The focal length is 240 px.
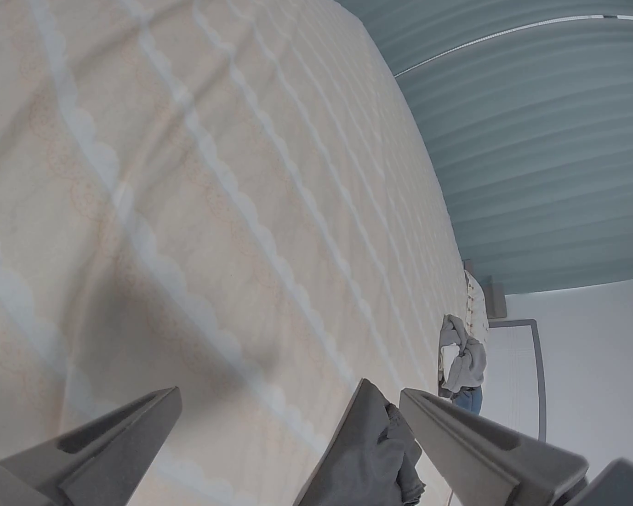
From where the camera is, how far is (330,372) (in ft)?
0.70

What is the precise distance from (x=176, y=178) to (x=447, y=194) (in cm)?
166.5

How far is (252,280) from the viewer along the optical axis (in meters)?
0.17

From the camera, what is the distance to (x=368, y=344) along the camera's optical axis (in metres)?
0.28

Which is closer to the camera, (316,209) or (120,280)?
(120,280)

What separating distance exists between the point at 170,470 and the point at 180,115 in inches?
8.94

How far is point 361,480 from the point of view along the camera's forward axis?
6.83 inches

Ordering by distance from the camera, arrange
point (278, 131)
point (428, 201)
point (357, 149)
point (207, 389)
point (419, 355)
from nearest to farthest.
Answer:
point (207, 389)
point (278, 131)
point (357, 149)
point (419, 355)
point (428, 201)

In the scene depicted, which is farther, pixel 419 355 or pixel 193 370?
pixel 419 355

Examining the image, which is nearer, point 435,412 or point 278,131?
point 435,412

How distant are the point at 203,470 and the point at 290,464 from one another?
82 mm

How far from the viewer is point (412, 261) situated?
475mm

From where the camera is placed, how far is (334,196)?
278mm

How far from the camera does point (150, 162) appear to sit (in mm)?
118

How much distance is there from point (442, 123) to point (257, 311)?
1548 mm

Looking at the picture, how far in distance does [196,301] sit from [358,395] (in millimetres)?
207

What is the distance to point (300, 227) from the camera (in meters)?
0.22

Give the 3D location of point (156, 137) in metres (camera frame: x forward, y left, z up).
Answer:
(0.123, 0.097, 0.075)

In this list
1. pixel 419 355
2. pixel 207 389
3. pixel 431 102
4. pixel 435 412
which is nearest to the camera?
pixel 435 412

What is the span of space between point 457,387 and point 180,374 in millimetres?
671

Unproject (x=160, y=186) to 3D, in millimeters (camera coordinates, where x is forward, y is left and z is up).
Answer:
(122, 90, 42)

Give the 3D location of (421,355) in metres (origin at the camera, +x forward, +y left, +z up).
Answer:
(0.447, -0.219, -0.203)

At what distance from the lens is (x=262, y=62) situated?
22.4cm
